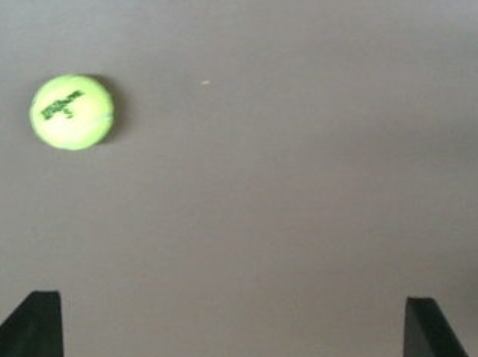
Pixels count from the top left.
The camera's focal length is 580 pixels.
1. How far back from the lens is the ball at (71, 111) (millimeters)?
505 mm
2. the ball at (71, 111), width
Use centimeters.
7.1 cm
